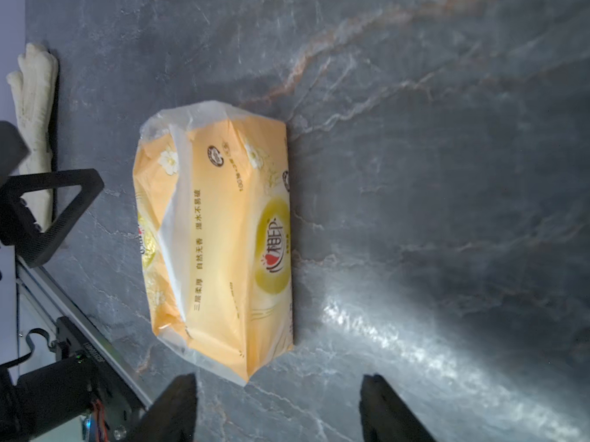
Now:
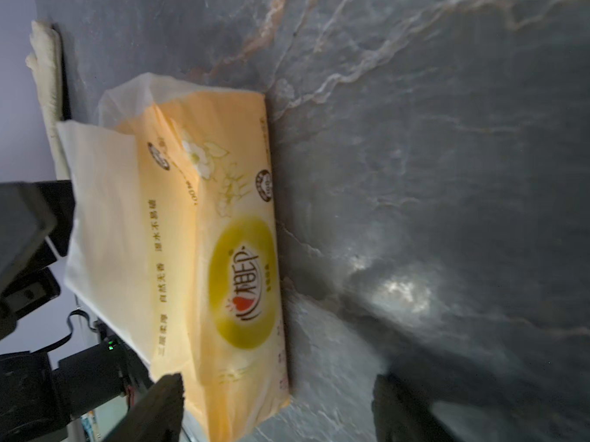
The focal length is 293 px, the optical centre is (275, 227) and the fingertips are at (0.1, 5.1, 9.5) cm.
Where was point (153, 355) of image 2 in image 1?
[189, 311]
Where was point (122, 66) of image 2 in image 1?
[141, 94]
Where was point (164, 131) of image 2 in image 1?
[230, 137]
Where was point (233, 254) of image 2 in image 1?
[269, 222]
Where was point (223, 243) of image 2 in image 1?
[265, 213]
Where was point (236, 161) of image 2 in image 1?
[273, 161]
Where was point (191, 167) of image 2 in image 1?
[247, 161]
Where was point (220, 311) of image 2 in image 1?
[258, 263]
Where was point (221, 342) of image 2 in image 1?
[256, 287]
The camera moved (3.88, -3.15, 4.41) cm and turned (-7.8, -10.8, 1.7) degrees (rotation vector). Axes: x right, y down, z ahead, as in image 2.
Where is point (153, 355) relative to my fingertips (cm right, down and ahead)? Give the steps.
Match in image 1: (189, 311)
Lens distortion: small
Corrected for the turn = (189, 311) rotated by (7.8, 10.8, -1.7) degrees = (250, 269)
Disparity in x = 250 - 153 = 97 px
Pixels from centre = 250 - 275 = -25 px
Depth = (focal length * move right - pixels from centre * move ahead) / disparity = (293 * 3.88 - (-25) * 4.41) / 97 = (1136.84 - (-110.25)) / 97 = 1247.09 / 97 = 12.9 cm
Right of the camera ~ -5.4 cm
Down from the camera ~ 5.3 cm
From the fingertips = (right, down, depth) - fingertips = (-5.4, 5.3, 12.9) - (0.1, 5.1, 9.5) = (-5.5, 0.2, 3.4) cm
Is that point where the fingertips would close? no
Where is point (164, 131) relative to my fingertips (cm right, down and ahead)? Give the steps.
Match in image 1: (230, 137)
Lens distortion: small
Corrected for the turn = (230, 137) rotated by (7.8, 10.8, -1.7) degrees = (281, 93)
Disparity in x = 281 - 164 = 117 px
Pixels from centre = 281 - 275 = 6 px
Depth = (focal length * move right - pixels from centre * move ahead) / disparity = (293 * 3.88 - 6 * 4.41) / 117 = (1136.84 - 26.46) / 117 = 1110.38 / 117 = 9.5 cm
Right of the camera ~ -3.6 cm
Down from the camera ~ -2.9 cm
From the fingertips = (right, down, depth) - fingertips = (-3.6, -2.9, 9.5) - (0.1, 5.1, 9.5) = (-3.7, -8.0, 0.0) cm
Is that point where the fingertips would close? no
